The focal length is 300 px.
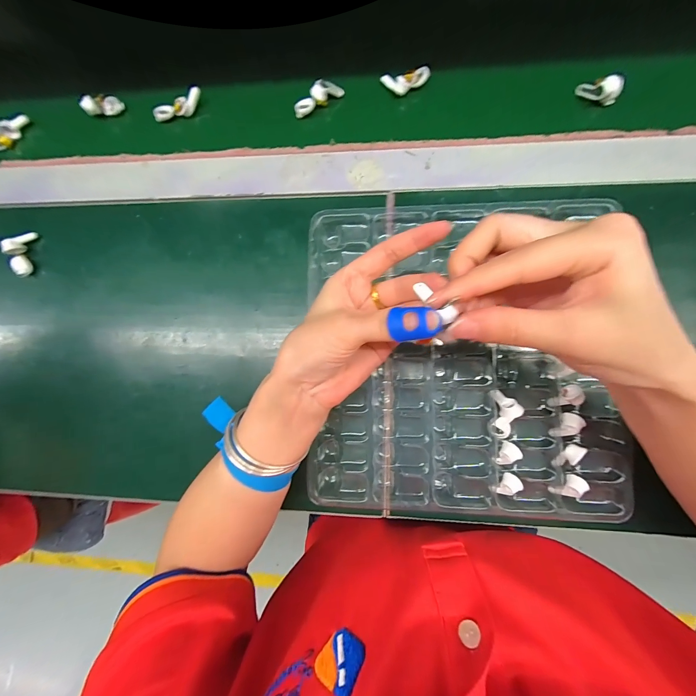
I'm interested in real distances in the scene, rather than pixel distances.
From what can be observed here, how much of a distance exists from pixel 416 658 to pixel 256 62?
2.597ft

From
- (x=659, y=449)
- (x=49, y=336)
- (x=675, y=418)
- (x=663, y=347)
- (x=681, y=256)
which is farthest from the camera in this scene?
(x=49, y=336)

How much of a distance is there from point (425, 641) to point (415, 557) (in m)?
0.046

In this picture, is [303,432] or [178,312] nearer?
[303,432]

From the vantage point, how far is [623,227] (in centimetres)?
13.0

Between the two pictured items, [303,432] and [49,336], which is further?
[49,336]

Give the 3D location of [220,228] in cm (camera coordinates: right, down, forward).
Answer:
(-12.6, -11.8, 30.1)

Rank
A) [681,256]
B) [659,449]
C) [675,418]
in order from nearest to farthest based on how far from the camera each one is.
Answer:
[675,418] < [659,449] < [681,256]

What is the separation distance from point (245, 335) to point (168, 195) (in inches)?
6.52

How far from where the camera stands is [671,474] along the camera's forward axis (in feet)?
0.687

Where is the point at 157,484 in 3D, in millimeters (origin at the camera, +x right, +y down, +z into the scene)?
(-229, 164, 366)

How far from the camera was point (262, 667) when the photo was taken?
18.8 cm

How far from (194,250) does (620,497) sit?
1.392 ft

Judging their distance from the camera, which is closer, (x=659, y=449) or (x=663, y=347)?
(x=663, y=347)

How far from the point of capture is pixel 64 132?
344mm

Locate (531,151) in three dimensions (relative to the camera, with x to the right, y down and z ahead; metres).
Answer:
(0.167, -0.178, 0.277)

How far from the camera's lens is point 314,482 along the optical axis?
0.840 feet

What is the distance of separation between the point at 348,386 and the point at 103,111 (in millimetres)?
398

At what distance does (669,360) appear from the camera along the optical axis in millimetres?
138

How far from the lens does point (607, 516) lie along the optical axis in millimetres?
234

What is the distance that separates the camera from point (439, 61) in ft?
2.574

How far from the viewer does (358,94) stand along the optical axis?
30.9 centimetres

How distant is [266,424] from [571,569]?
227 millimetres
